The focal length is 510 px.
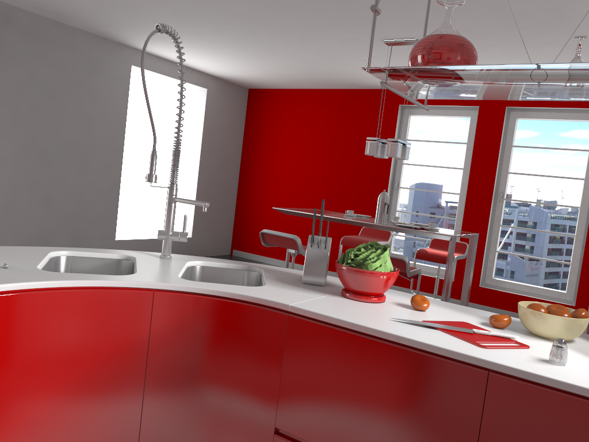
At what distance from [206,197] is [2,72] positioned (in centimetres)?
317

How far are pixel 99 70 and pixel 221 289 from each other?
4.85 metres

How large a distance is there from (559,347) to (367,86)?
5.74 meters

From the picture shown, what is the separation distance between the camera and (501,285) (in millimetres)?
5972

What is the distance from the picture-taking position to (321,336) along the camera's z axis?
1.52m

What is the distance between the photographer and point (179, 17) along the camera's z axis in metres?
4.59

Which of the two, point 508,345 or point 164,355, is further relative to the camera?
point 164,355

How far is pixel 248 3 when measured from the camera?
13.1 feet

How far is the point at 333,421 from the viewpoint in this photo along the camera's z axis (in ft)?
4.92

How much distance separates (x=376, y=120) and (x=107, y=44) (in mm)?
3397

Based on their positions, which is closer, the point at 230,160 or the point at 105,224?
the point at 105,224

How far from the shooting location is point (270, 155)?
25.1 feet

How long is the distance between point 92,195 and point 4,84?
1478 millimetres

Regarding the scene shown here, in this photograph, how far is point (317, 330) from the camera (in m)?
1.53

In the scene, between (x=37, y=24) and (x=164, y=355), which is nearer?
(x=164, y=355)

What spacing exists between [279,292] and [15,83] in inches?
176

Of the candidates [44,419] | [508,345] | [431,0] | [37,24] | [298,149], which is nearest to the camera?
[508,345]

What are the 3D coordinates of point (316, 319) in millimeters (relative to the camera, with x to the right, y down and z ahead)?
(66, 298, 1549)

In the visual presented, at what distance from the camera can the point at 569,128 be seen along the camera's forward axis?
18.4ft

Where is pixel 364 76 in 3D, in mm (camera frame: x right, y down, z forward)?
(834, -1720, 6090)

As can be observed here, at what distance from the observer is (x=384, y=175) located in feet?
21.8

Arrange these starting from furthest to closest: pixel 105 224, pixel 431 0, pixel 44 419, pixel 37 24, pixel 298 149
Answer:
pixel 298 149
pixel 105 224
pixel 37 24
pixel 431 0
pixel 44 419

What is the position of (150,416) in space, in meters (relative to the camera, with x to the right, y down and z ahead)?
(-0.48, 0.65, 1.70)
